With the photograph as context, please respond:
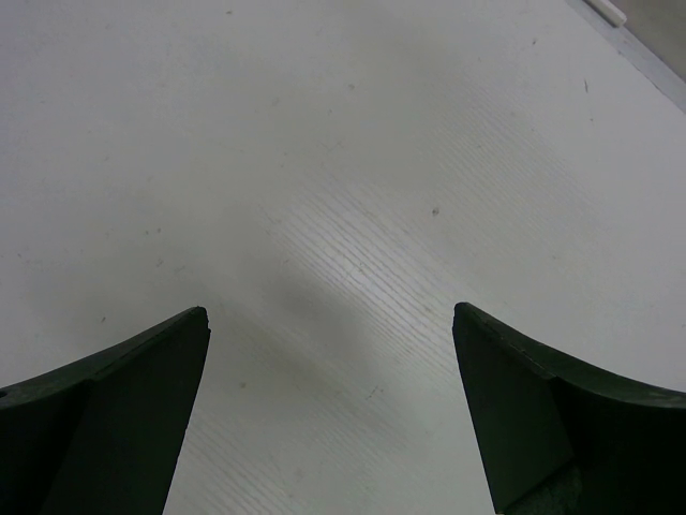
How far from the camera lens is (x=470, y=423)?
25.8cm

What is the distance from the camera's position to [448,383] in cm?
25.9

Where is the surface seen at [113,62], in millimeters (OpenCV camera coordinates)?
(-138, -117, 248)

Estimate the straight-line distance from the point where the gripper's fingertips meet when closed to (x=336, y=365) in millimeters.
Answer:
111

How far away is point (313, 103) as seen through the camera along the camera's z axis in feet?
0.855

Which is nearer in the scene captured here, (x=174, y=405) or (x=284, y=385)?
(x=174, y=405)

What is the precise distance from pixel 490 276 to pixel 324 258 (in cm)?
10.5

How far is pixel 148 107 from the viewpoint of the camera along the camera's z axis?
0.817ft

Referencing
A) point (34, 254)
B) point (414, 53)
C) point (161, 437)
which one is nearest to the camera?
point (161, 437)

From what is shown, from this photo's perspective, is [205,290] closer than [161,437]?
No

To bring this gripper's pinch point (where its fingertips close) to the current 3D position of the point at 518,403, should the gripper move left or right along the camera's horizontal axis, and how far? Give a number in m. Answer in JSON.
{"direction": "right", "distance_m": 0.043}

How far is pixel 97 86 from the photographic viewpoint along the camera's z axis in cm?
24.7

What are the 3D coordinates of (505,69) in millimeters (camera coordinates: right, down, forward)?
(106, -126, 277)

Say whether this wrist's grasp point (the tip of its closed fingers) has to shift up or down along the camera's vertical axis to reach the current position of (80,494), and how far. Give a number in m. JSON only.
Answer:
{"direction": "down", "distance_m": 0.025}

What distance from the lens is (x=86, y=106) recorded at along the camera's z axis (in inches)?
9.65

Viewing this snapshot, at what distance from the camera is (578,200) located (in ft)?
0.908

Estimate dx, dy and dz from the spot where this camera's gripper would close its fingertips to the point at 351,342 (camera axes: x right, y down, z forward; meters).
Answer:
(0.009, 0.030, 0.104)

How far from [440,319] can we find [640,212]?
0.157 metres

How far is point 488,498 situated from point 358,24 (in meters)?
0.306

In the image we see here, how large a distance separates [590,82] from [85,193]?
32.9 centimetres

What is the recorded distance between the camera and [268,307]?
24.9cm

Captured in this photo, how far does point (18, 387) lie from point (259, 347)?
0.547 feet

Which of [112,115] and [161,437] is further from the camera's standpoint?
[112,115]

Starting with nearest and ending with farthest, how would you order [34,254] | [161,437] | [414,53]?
[161,437] < [34,254] < [414,53]

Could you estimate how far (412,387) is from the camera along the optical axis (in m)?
0.256

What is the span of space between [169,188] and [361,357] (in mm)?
151

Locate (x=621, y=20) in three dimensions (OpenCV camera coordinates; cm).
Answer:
(20.1, -17.4, 30.4)
